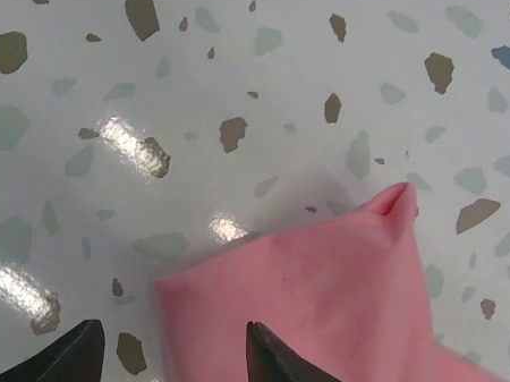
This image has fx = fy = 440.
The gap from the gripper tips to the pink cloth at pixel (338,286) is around 8.4 centimetres.
